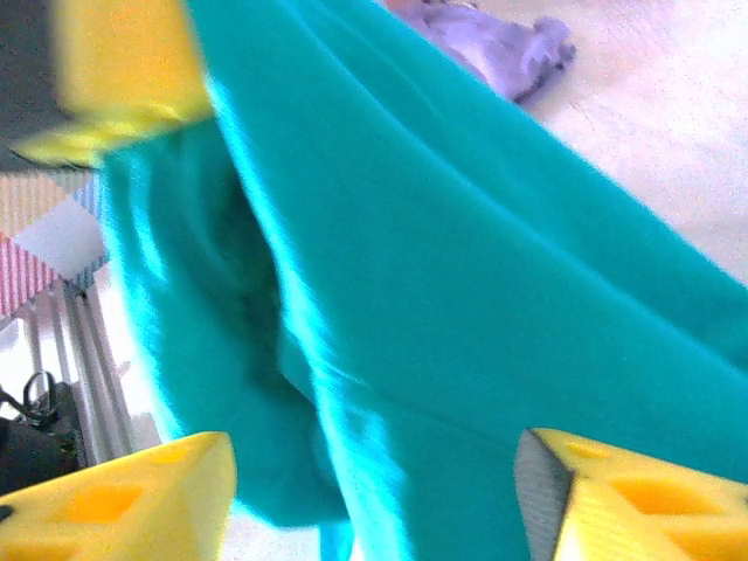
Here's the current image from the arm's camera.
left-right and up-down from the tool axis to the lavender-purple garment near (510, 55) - right 13.2 centimeters / up 7.4 centimeters
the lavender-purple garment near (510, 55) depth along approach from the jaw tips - 42.2 centimeters
